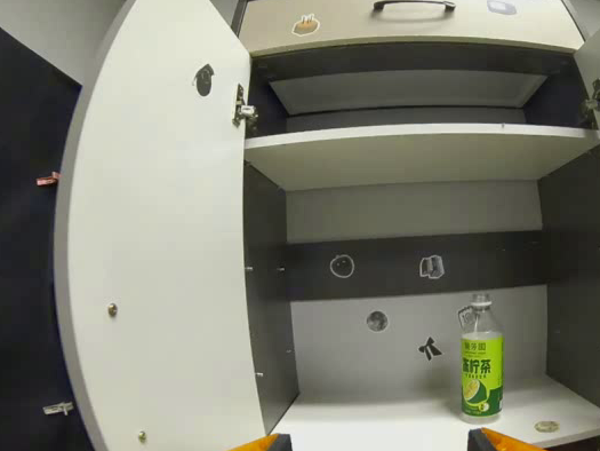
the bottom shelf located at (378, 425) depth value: 45.8 centimeters
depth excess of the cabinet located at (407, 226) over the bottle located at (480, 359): 23.1 centimeters
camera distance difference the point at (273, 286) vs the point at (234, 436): 26.6 centimeters
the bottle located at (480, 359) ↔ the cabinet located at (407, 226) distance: 31.2 centimeters
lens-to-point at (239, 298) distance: 39.9 centimeters
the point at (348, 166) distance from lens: 55.6 centimeters
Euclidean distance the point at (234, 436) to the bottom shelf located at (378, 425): 25.4 centimeters
